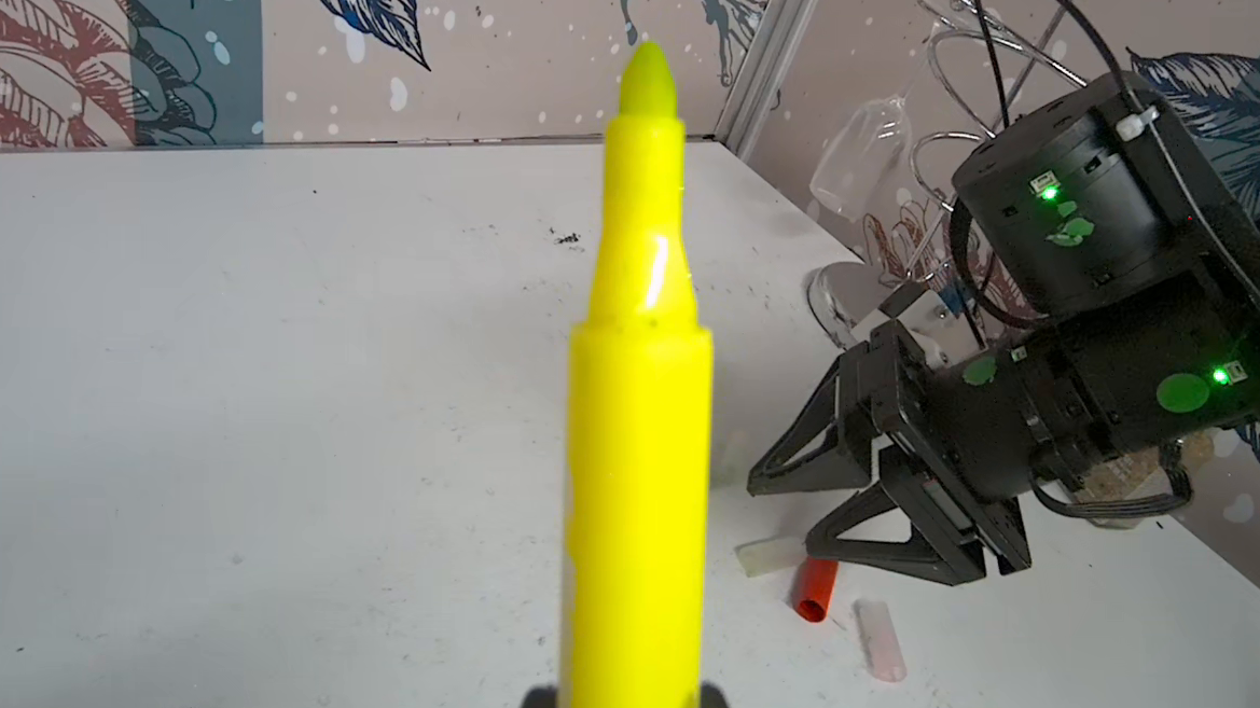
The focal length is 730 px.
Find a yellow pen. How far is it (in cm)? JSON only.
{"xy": [640, 375], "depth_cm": 6.5}
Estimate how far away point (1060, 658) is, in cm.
42.9
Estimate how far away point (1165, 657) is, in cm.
46.2
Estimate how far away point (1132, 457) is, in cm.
27.8
